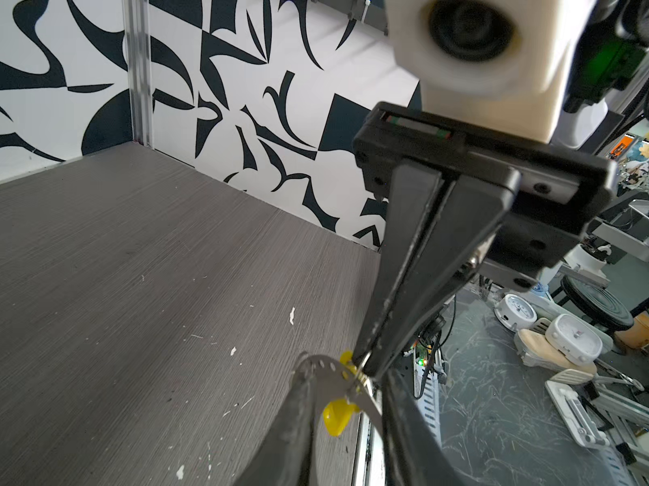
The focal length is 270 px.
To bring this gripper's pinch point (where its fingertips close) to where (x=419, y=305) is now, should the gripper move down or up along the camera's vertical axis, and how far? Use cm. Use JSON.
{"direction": "up", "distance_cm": 2.6}

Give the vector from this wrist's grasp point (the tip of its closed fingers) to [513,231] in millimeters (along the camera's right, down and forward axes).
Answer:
(77, -52, 19)

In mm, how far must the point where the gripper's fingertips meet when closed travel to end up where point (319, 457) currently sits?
331

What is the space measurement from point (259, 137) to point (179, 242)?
329mm

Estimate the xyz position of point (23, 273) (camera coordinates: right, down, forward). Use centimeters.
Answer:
(-41.8, 3.9, 42.1)

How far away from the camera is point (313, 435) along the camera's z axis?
0.096 metres

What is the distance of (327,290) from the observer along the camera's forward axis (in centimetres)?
56.7

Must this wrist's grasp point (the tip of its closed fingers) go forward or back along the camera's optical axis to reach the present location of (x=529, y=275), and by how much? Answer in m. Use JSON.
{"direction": "forward", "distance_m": 0.025}

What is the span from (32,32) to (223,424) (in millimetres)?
689

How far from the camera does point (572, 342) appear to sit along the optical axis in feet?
1.779

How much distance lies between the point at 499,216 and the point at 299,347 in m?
0.417

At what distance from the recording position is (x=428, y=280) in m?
0.096

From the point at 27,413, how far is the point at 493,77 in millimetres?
476

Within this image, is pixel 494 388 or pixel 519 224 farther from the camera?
pixel 494 388

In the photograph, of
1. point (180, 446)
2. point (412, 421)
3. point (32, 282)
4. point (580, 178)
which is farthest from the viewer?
point (32, 282)

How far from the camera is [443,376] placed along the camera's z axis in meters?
0.485

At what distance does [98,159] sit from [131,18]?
307 millimetres

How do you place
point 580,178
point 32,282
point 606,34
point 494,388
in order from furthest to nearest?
point 494,388 > point 32,282 > point 606,34 > point 580,178

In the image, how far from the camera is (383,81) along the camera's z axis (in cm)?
57.5

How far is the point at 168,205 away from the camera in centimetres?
61.3

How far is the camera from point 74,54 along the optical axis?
575 millimetres

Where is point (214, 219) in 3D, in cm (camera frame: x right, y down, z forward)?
(-23.9, -5.0, 62.3)

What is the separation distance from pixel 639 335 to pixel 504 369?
2.836 metres

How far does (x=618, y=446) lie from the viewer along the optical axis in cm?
48.1

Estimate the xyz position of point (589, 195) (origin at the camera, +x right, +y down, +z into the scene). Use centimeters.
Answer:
(9.7, -1.6, 9.0)

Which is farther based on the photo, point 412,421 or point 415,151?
point 415,151
